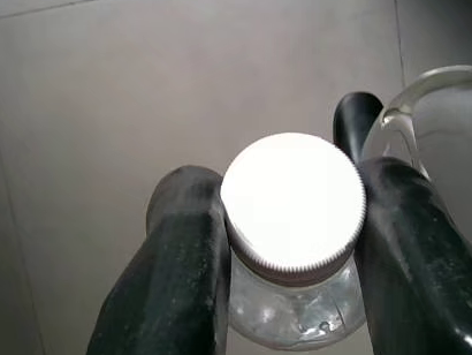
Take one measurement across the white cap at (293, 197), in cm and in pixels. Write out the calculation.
Real span ≈ 2.9 cm
Edge pixels: (281, 133), (310, 283)
Span in the image = √((310 − 281)² + (283 − 133)²) = 153 px
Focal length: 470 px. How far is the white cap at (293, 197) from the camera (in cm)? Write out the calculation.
Distance = focal length × real span ÷ span in the image = 470 × 2.9 ÷ 153 = 8.9 cm
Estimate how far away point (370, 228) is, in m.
0.082
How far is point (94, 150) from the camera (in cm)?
67.2
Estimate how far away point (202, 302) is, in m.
0.061
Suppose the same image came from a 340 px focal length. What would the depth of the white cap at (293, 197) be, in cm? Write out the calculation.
Distance = focal length × real span ÷ span in the image = 340 × 2.9 ÷ 153 = 6.4 cm
